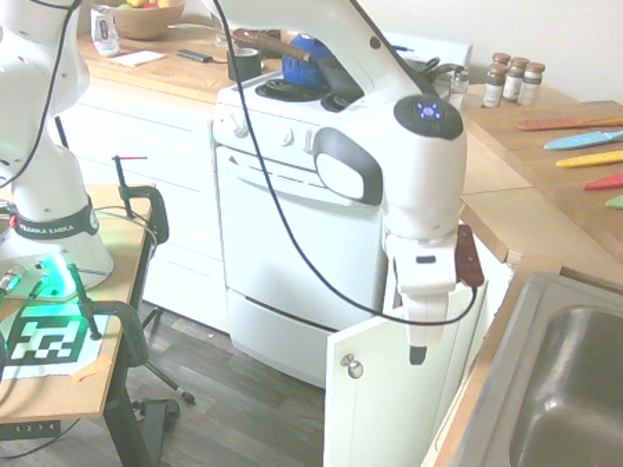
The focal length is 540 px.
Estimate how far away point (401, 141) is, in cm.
53.0
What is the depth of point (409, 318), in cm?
61.0
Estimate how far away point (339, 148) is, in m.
0.576
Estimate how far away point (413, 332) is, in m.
0.623
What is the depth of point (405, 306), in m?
0.604
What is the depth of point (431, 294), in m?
0.602
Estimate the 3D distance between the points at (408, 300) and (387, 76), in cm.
26.6
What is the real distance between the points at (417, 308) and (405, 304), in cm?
1.4
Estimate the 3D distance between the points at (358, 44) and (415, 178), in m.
0.200
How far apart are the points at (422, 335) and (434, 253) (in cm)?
9.6
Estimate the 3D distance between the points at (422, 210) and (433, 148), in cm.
7.2
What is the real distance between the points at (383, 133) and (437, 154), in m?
0.061
